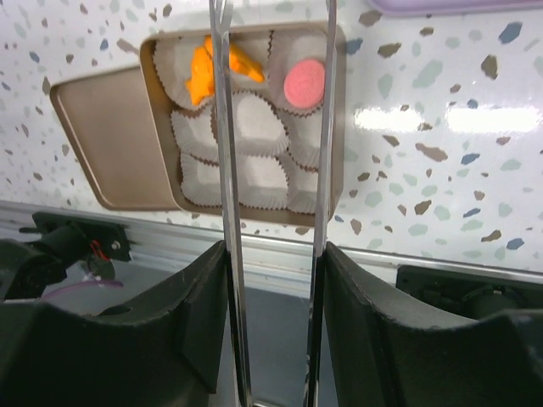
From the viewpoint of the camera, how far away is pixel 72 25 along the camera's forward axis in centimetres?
38.2

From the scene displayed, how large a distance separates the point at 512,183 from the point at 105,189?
1.681 ft

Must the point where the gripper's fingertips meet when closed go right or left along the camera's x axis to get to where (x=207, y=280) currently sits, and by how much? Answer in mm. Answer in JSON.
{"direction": "left", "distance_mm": 19}

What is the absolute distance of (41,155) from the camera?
1.682ft

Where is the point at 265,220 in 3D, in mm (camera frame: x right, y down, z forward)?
(-14, 12, 361)

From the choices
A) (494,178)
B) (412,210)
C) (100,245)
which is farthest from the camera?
(100,245)

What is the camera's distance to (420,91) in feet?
0.969

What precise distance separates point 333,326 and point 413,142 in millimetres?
254

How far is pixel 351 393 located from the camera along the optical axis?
3.45 inches

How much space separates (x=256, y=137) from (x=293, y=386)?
43.4cm

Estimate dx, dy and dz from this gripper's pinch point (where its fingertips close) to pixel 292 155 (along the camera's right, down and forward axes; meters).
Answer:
(0.016, -0.072, 0.189)

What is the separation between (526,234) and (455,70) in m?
0.175

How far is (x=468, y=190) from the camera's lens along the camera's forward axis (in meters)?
0.322

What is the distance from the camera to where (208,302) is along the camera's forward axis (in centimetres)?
9.9

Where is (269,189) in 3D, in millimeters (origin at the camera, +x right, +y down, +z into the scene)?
(-10, -22, 392)

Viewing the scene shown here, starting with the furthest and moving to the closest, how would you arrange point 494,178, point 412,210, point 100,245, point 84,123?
point 100,245 → point 84,123 → point 412,210 → point 494,178

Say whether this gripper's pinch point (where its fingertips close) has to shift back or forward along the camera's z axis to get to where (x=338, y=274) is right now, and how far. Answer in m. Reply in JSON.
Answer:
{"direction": "back", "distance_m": 0.045}

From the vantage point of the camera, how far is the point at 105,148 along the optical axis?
0.458 m

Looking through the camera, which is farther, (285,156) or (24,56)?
(24,56)

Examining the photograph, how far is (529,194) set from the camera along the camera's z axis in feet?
0.999

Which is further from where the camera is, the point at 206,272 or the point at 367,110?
the point at 367,110

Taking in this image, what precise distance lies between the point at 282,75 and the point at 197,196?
17.3cm

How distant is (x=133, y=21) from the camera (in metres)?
0.355

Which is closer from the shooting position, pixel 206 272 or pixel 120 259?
pixel 206 272

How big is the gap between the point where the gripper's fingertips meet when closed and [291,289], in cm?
32.6

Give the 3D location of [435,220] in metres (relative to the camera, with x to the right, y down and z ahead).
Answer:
(0.165, 0.013, 0.348)

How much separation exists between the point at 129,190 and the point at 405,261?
0.385 metres
